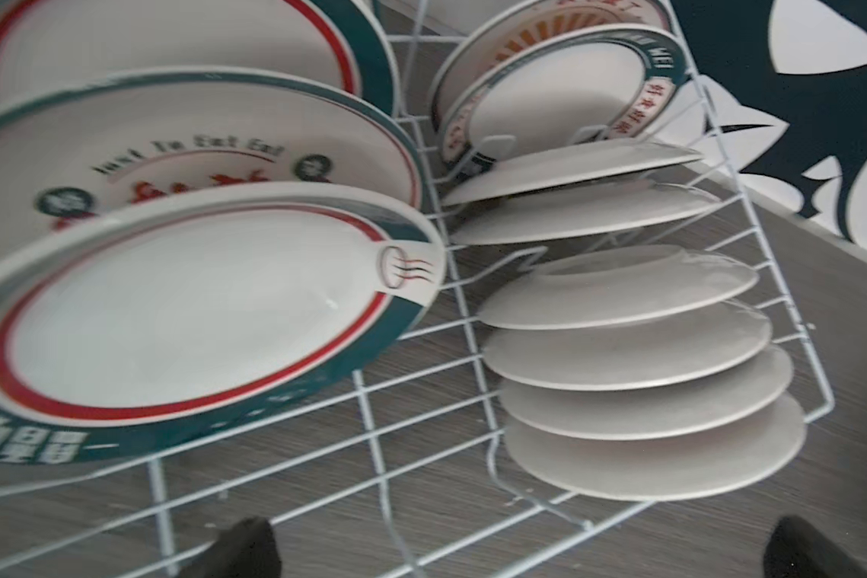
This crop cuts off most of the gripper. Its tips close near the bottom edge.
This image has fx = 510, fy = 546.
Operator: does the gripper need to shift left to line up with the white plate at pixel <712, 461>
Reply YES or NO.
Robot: NO
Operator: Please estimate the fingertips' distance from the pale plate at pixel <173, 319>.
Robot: 0.204 m
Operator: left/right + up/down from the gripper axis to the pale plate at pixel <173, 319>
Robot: 0.151 m left and 0.037 m down
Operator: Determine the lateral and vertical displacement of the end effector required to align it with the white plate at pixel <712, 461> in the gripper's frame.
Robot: 0.095 m right and 0.098 m down
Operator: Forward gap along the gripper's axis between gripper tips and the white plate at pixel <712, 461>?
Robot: 0.112 m
